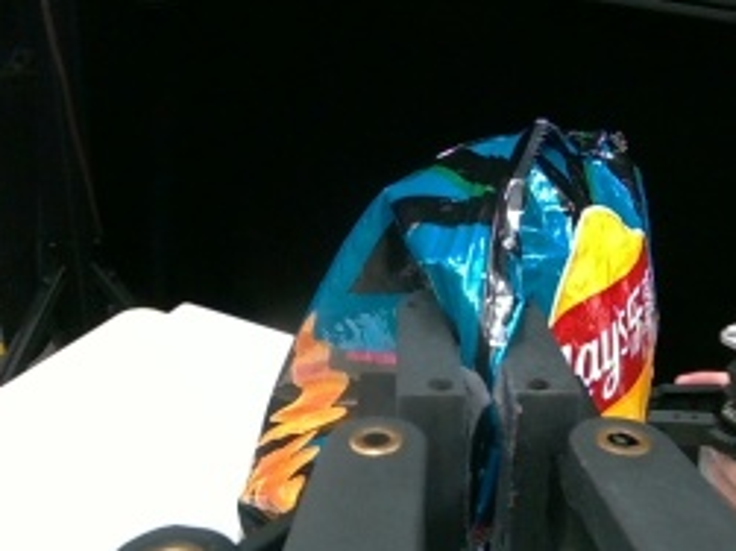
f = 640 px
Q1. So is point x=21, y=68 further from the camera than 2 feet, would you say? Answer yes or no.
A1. Yes.

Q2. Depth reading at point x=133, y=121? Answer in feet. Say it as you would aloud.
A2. Five feet.

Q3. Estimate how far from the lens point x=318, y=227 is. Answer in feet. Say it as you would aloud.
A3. Five feet.

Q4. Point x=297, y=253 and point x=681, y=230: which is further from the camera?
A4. Point x=297, y=253.

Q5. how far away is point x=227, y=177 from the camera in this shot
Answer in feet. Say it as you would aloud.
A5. Five feet.

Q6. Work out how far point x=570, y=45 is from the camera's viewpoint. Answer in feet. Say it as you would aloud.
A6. Four feet.

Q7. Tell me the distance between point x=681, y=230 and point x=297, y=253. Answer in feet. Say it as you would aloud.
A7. Three feet.

